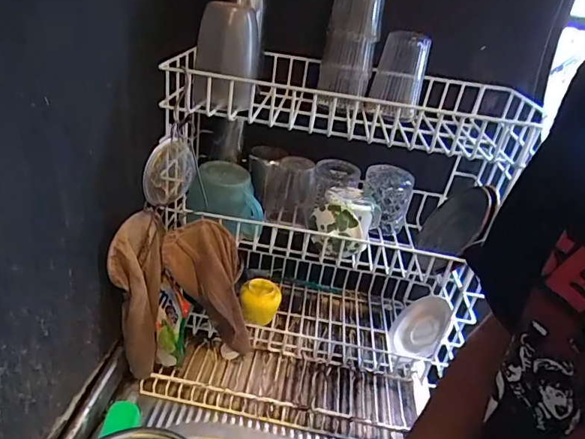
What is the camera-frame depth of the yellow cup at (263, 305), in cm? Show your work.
Edge pixels: (260, 278), (260, 326)
Real span parallel to the image plane ≈ 8.7 cm
Span in pixels = 326 - 278 = 48 px
Focal length ≈ 440 px
Distance from the camera = focal length × real span / span in pixels = 440 × 8.7 / 48 = 79.7 cm
